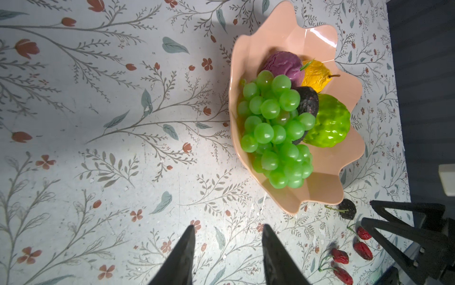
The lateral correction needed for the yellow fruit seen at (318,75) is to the right.
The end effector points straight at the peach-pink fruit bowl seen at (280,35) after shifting 7.6 centimetres to the right and 11.3 centimetres up.
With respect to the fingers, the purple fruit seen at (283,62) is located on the right.
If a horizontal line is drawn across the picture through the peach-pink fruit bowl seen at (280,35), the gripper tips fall below it.
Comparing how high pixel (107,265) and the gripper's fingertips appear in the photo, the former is lower.
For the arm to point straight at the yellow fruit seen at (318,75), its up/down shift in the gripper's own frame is 6.6 centimetres up.
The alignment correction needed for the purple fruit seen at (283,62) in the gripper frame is 7.3 centimetres to the right and 8.1 centimetres up.
